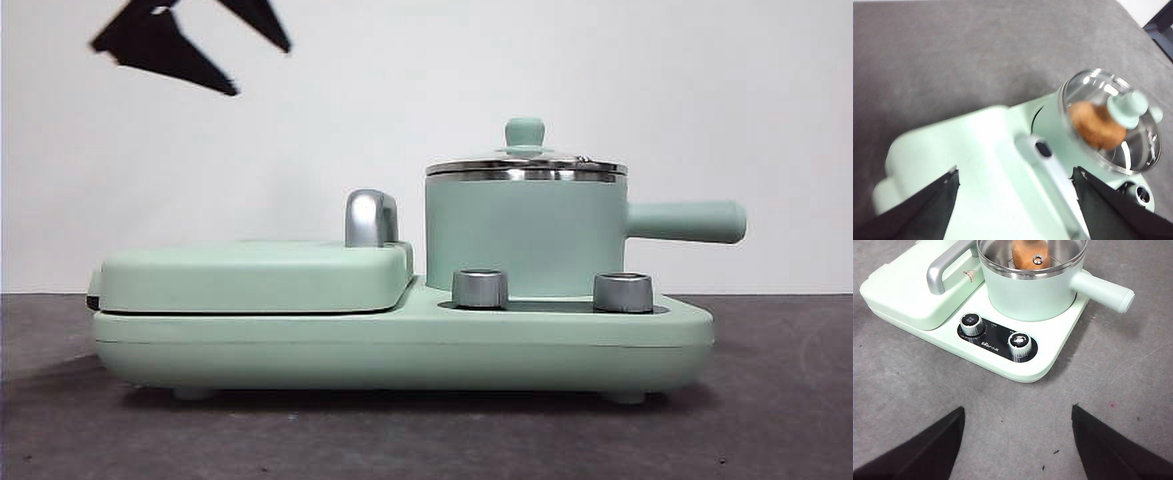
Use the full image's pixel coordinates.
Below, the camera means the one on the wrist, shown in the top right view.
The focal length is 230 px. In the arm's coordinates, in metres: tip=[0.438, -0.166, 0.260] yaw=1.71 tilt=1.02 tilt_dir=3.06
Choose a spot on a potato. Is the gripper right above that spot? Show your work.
Potato: at (1097, 124)
Where the gripper would land: (971, 225)
Error right in the picture ≈ 0.136 m
Error up in the picture ≈ 0.116 m
Picture right, in the arm's axes = (cos(yaw), sin(yaw)) = (cos(1.71), sin(1.71)) = (-0.139, 0.990)
Picture up, in the arm's axes = (-sin(yaw), cos(yaw)) = (-0.990, -0.139)
Move = error right * picture right + error up * picture up = 0.136 * (-0.139, 0.990) + 0.116 * (-0.990, -0.139) = (-0.134, 0.119) m
Goal = tip + move = (0.438, -0.166) + (-0.134, 0.119) = (0.304, -0.047) m
Distance to move = sqrt((-0.134)^2 + 0.119^2) = 0.179 m
Lined up (within 0.02 m)? 0.179 >= 0.02, so no
